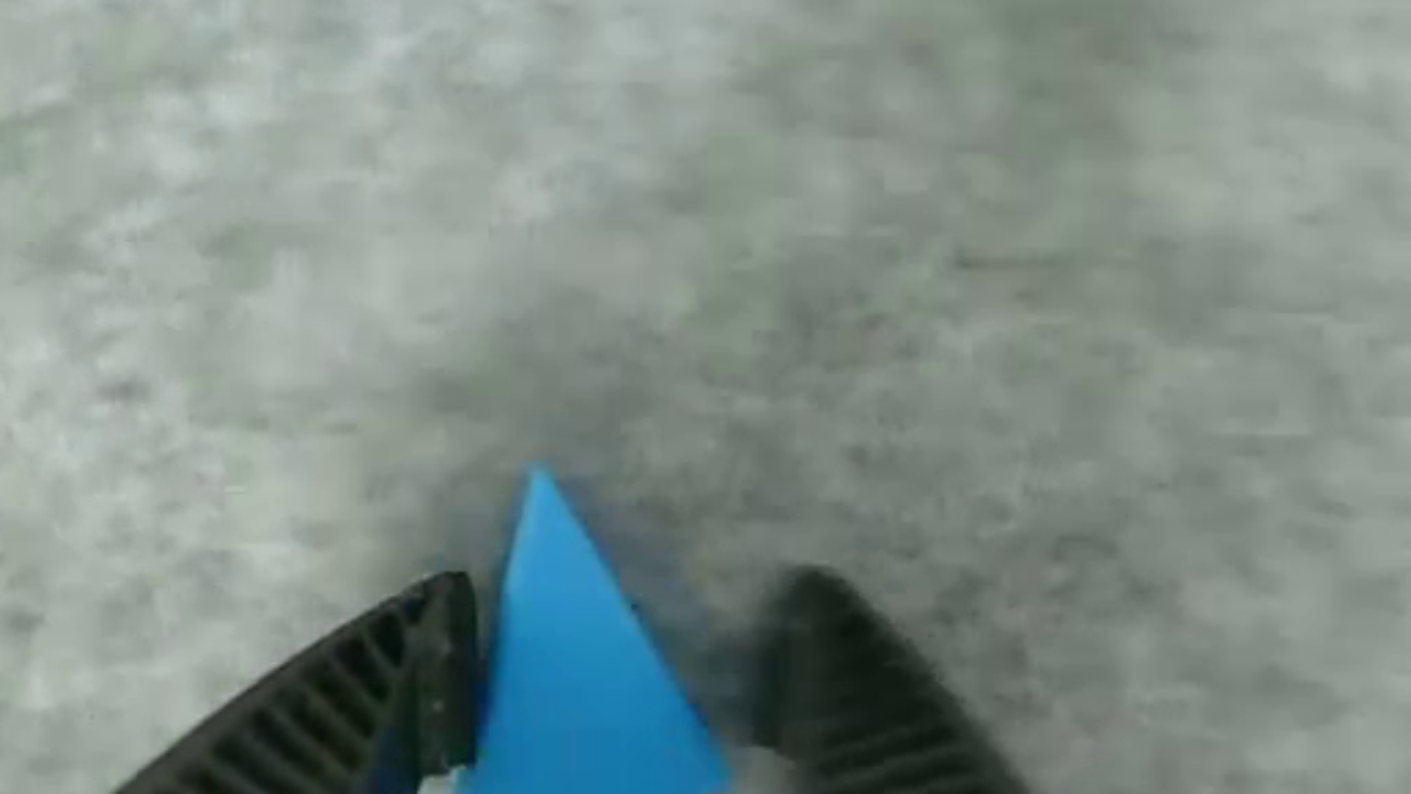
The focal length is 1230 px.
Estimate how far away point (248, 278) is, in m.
0.12
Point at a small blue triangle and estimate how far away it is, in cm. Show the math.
Location: (572, 723)
Edges: (483, 719), (726, 779)
Size in the image = sqrt((726 - 483)^2 + (779 - 719)^2) = 250 px
Real size ≈ 2.3 cm
Distance from the camera = focal length * real size / size in the image = 1230 * 2.3 / 250 = 11.3 cm
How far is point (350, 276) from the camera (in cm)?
12.4
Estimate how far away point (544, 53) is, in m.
0.12
